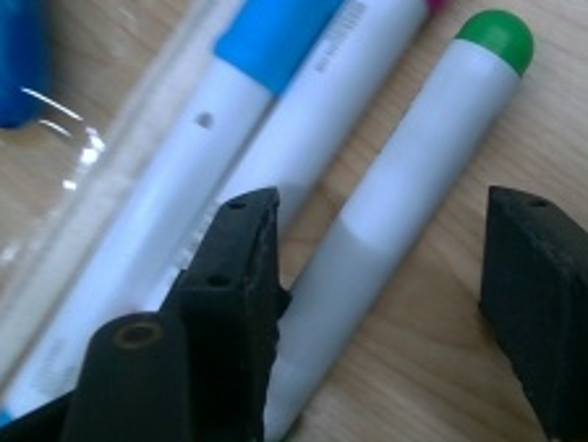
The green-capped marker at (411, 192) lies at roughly 4 in from the camera.
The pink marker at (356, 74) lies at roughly 4 in from the camera.
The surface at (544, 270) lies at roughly 3 in from the camera.
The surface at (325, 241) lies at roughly 4 in from the camera.
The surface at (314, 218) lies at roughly 5 in from the camera.
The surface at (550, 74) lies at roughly 4 in from the camera.
